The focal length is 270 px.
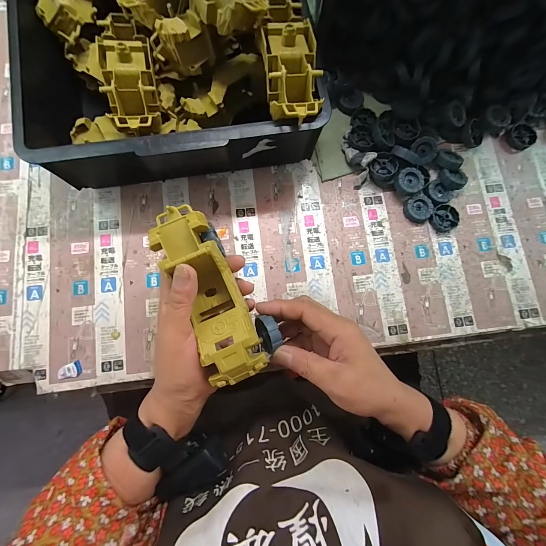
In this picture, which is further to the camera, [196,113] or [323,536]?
[196,113]

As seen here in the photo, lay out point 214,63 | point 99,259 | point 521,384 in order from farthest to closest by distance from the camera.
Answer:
point 521,384 → point 99,259 → point 214,63

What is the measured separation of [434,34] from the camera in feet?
1.239

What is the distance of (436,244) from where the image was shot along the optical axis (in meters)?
0.391

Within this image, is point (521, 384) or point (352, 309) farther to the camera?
point (521, 384)

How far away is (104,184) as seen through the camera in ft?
1.250

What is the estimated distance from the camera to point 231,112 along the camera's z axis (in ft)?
1.270

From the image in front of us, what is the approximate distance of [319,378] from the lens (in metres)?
0.238

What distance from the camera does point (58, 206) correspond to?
0.375 meters

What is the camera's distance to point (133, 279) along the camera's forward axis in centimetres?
36.4

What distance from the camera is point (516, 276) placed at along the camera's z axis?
1.244 ft

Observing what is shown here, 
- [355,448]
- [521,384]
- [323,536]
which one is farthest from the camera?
[521,384]

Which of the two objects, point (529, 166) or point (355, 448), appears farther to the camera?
point (529, 166)

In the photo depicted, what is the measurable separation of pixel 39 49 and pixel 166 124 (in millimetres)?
188

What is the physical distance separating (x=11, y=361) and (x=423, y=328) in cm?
54.5

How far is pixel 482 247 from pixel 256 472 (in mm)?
417

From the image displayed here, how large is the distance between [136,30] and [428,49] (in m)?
0.398

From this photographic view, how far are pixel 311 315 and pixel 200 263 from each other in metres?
0.121

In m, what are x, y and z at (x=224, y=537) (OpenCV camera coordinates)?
(-0.036, 0.199, 0.201)

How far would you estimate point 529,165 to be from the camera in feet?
1.350

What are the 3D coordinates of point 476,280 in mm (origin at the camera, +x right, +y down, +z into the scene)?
(291, 11, 383)

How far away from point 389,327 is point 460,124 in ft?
1.056

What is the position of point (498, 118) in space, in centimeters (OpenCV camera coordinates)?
(33.7, -23.1, 39.9)
